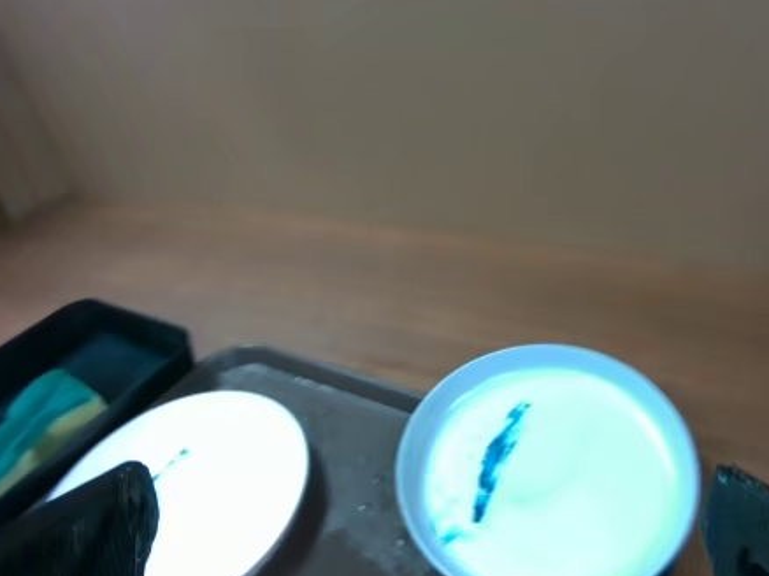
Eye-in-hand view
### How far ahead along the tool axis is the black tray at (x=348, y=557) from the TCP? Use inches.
7.1in

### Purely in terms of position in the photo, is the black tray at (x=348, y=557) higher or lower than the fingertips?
Lower

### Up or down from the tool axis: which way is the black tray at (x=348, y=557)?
Down

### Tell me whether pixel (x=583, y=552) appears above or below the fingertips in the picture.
Below

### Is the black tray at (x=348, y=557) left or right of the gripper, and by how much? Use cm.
Left: 5.2cm

